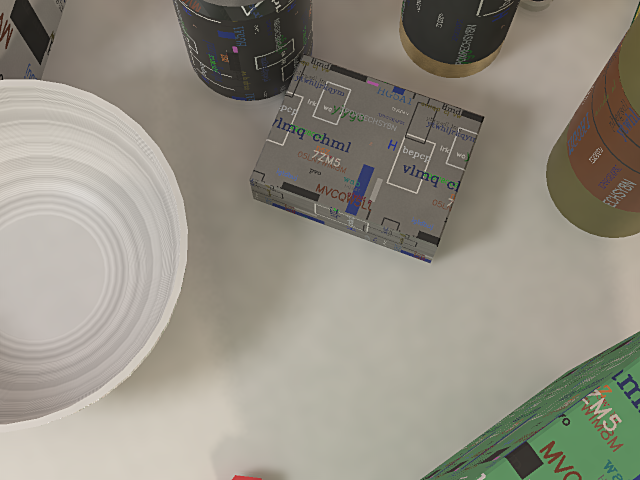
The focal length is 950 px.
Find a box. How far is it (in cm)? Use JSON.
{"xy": [365, 157], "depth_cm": 42.5}
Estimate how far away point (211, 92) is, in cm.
46.5
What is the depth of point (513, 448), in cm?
22.3
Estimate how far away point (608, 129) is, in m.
0.363
